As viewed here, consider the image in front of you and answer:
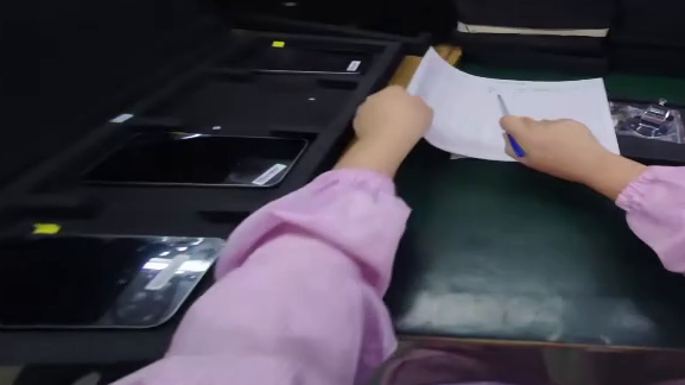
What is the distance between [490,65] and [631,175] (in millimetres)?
387

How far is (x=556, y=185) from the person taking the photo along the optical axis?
1.301 feet

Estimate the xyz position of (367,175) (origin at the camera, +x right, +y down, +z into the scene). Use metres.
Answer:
(0.015, -0.015, 0.338)

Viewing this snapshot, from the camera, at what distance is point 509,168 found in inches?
16.86

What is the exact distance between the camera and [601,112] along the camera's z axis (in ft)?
1.360

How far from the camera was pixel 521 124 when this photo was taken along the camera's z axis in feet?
1.108

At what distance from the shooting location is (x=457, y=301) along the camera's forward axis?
36.0 cm

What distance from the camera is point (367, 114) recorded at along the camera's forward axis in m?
0.395

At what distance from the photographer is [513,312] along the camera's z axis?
33.7cm

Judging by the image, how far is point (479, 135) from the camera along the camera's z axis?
1.462 feet

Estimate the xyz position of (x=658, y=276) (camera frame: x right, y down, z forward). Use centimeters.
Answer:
(25.8, 11.8, 29.7)

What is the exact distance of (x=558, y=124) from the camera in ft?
1.076

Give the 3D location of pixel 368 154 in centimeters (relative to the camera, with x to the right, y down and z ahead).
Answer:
(1.5, -3.9, 35.9)
